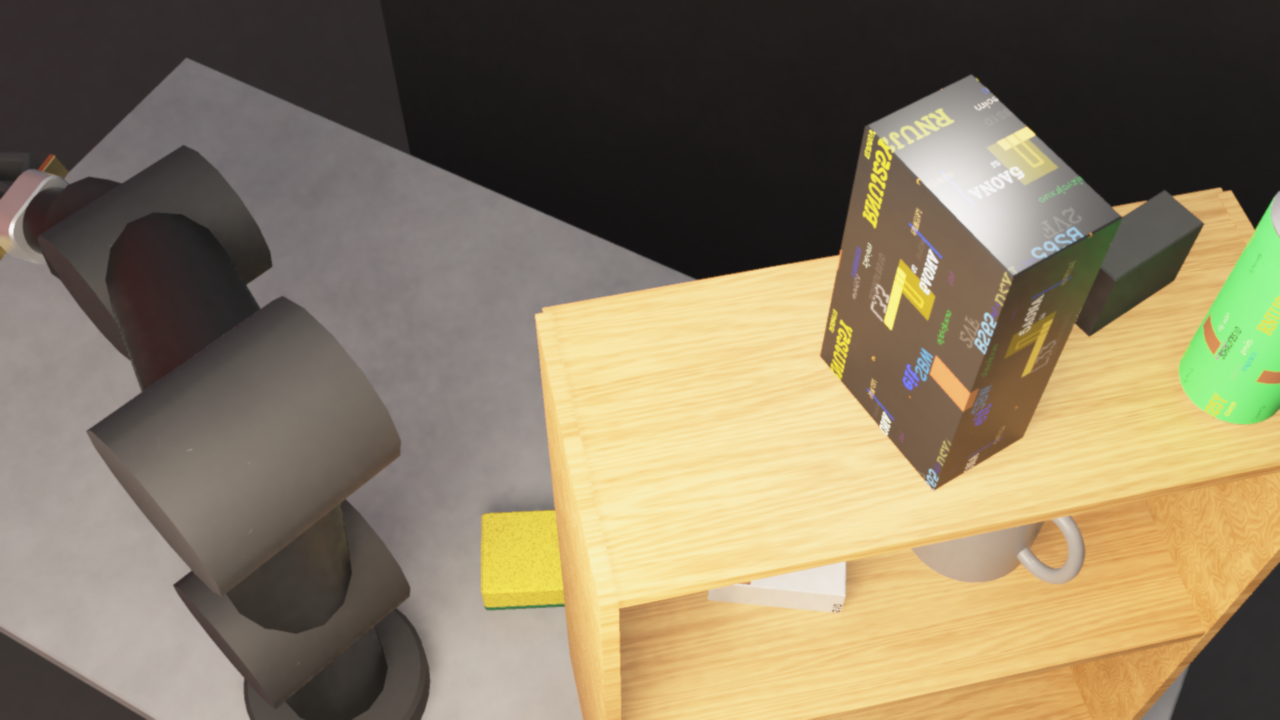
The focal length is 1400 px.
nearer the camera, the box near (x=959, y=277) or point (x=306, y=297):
the box near (x=959, y=277)
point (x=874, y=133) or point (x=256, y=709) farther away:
point (x=256, y=709)
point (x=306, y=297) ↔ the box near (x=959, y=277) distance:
885 millimetres
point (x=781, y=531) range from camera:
670 millimetres
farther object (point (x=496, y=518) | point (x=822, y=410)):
point (x=496, y=518)
